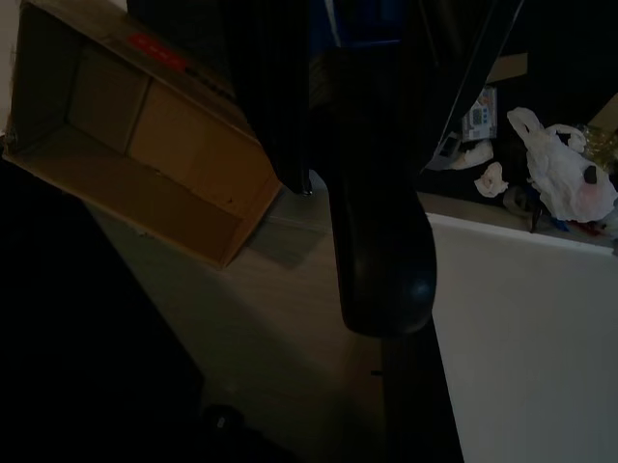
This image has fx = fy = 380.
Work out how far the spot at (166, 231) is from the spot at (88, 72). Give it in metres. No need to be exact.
0.31 metres
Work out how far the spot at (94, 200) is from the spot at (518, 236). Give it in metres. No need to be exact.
0.75 metres
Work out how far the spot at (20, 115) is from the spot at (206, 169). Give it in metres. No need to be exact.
0.30 metres
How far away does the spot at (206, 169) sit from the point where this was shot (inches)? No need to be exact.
30 inches
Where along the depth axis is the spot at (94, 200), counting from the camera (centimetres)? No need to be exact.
64 centimetres
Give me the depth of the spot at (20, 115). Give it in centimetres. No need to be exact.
58 centimetres
